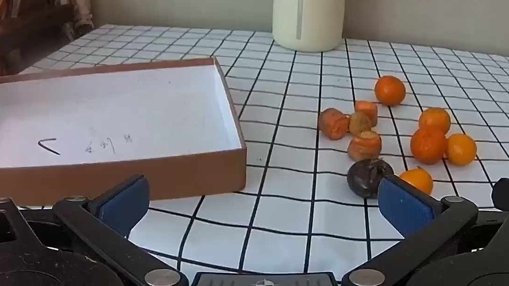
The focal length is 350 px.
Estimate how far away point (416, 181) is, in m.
0.274
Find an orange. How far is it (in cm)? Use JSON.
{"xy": [460, 146], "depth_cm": 31.9}
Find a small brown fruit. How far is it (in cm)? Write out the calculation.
Location: (333, 124)
Opposite edges: (320, 115), (346, 132)
Size in the image = √((346 − 320)² + (132 − 115)²) = 31 px
Actual size ≈ 3.4 cm
Depth = focal length × actual size ÷ size in the image = 350 × 3.4 ÷ 31 = 38.4 cm
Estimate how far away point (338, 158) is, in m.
0.349
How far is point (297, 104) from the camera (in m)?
0.451
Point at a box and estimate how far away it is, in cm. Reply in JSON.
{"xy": [41, 138], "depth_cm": 34.8}
